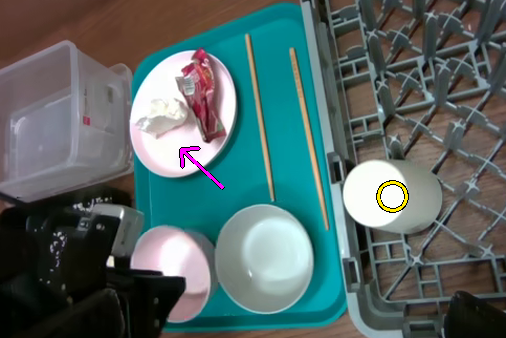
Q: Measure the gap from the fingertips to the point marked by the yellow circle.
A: 20.3 centimetres from the fingertips.
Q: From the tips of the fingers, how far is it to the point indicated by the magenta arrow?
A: It's 43.3 centimetres.
